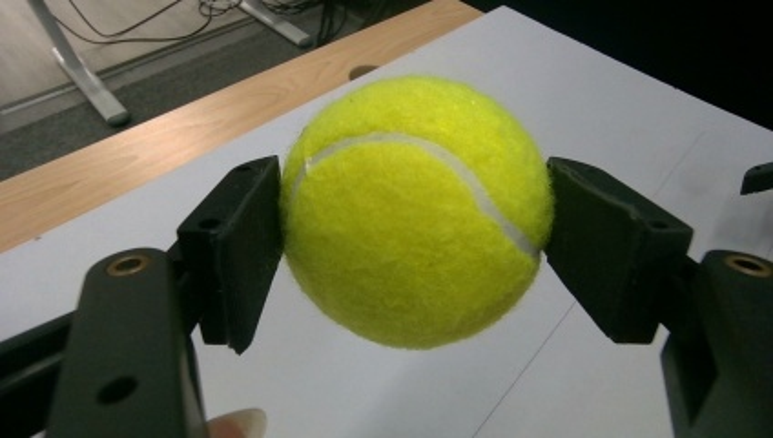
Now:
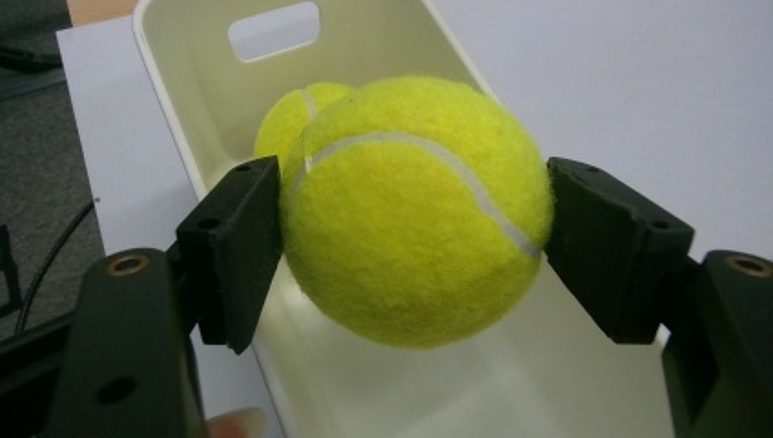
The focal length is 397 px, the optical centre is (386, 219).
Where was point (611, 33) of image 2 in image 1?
hidden
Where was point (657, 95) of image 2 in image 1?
hidden
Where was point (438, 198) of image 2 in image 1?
moved
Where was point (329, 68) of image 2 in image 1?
out of view
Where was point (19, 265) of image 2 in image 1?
out of view
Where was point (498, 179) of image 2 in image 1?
moved
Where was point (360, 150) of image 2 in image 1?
moved
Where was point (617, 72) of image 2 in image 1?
hidden
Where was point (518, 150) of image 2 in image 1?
moved
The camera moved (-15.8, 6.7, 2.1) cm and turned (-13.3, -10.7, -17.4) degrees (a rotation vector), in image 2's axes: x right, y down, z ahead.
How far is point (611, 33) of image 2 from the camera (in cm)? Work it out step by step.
Match in image 1: hidden, so can't triangulate
Depth ≈ 27.8 cm
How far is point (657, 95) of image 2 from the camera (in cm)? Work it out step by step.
Match in image 1: hidden, so can't triangulate
Depth ≈ 25.8 cm
